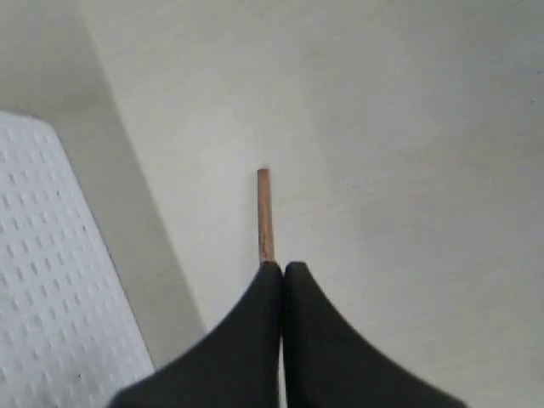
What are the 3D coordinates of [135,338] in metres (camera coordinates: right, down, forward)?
(-0.068, 0.076, 0.210)

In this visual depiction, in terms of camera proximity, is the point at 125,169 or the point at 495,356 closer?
the point at 495,356

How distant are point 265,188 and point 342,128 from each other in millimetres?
45

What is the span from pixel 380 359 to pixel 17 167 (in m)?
0.166

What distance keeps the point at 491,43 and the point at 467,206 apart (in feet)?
0.221

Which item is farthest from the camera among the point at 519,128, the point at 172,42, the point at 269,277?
the point at 172,42

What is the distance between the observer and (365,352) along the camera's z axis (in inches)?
2.86

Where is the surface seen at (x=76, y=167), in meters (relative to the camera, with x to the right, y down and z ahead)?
(-0.101, -0.010, 0.219)

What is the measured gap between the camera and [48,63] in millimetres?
216

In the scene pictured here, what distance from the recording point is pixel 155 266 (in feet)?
0.712

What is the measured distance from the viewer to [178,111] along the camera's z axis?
204 millimetres

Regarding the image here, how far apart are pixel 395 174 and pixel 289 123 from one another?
0.053 meters

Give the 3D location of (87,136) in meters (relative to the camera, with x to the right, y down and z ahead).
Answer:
(-0.095, -0.026, 0.216)

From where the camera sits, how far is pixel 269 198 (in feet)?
0.652

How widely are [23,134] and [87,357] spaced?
0.100m

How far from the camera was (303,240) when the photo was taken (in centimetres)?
19.8

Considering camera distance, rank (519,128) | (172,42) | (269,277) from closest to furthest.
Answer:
(269,277)
(519,128)
(172,42)

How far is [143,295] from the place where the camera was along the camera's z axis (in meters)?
0.220

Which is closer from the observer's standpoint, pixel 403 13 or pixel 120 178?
pixel 403 13

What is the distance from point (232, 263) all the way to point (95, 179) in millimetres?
84

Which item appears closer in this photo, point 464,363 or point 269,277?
point 269,277

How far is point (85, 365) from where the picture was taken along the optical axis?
0.568 ft

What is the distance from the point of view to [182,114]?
20.4 cm
